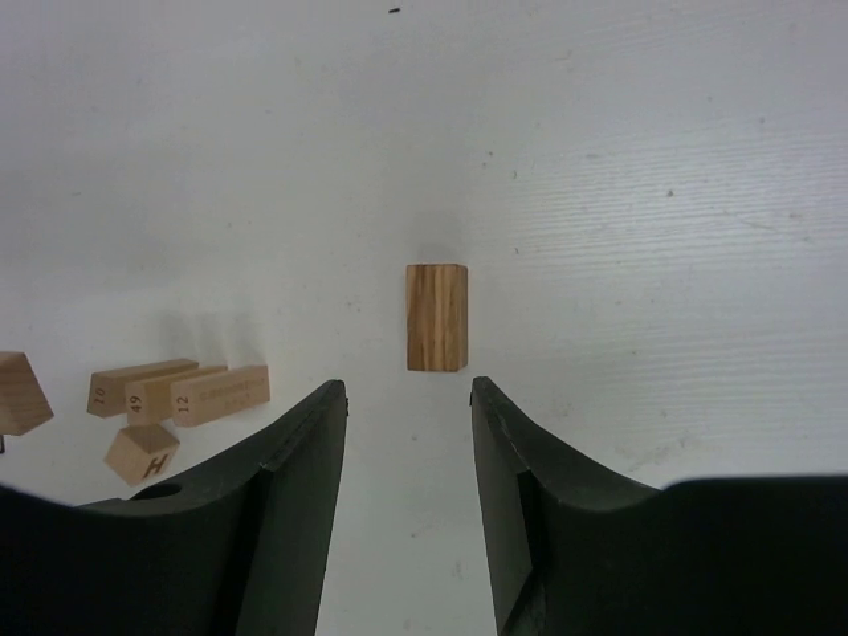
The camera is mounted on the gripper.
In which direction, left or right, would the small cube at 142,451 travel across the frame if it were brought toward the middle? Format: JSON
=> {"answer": "right"}
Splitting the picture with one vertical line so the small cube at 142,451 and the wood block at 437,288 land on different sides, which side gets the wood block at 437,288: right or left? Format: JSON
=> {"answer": "right"}
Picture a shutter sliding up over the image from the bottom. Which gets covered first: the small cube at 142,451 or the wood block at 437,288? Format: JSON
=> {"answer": "the small cube"}
